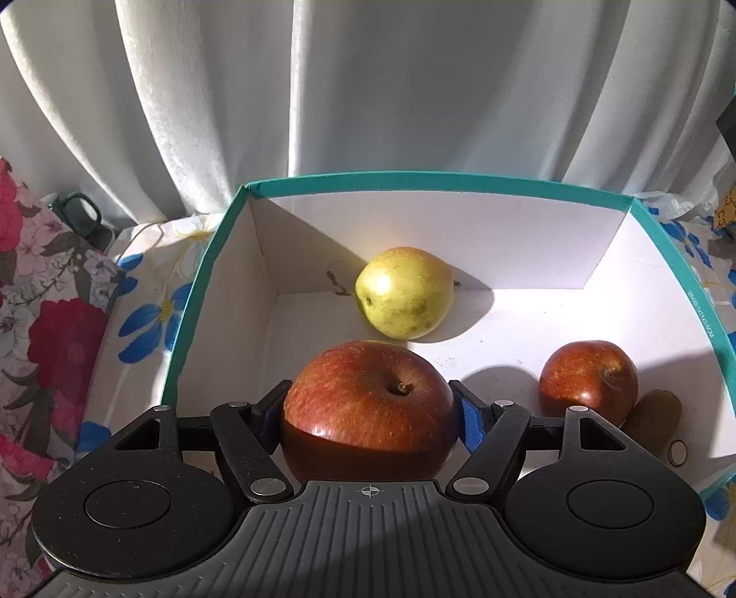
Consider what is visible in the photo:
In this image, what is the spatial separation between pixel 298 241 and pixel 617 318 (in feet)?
0.857

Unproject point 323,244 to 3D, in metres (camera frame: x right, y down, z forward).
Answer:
(-0.032, -0.042, 0.237)

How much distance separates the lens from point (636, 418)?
0.157 metres

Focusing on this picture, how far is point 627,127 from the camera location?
0.962ft

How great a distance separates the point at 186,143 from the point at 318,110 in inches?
5.02

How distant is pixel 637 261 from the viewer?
0.201 metres

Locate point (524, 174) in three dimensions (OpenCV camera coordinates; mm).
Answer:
(193, -160, 372)

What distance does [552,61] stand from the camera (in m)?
0.250

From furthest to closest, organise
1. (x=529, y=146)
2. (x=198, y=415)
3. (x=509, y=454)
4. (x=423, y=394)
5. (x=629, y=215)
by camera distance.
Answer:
(x=529, y=146)
(x=629, y=215)
(x=198, y=415)
(x=423, y=394)
(x=509, y=454)

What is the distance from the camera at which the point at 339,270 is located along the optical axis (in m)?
0.259

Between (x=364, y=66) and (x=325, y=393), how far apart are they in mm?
270

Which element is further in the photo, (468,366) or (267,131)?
(267,131)

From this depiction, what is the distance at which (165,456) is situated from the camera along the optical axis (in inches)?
2.54

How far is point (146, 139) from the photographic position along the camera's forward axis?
274mm

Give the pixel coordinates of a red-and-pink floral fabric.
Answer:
(42, 331)

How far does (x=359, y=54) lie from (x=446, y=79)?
90 mm

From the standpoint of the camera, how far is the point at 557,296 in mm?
275

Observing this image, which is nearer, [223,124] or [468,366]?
[468,366]
